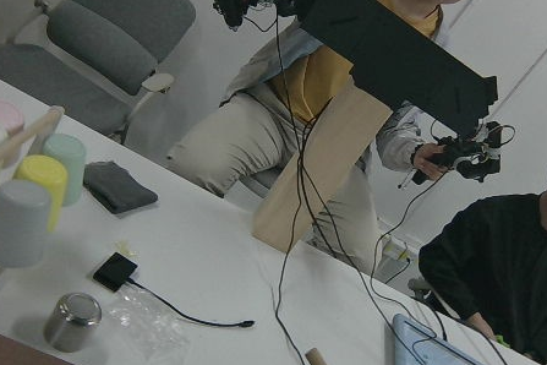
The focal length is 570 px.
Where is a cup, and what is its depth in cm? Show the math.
Location: (63, 147)
Opposite edges: (57, 134), (80, 192)
Span in the image = sqrt((80 - 57)^2 + (192 - 134)^2) = 62 px
True span ≈ 8.7 cm
Depth = focal length * true span / span in the image = 570 * 8.7 / 62 = 80.0 cm
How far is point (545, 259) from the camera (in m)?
1.92
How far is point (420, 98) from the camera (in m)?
1.12
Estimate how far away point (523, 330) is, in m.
2.01
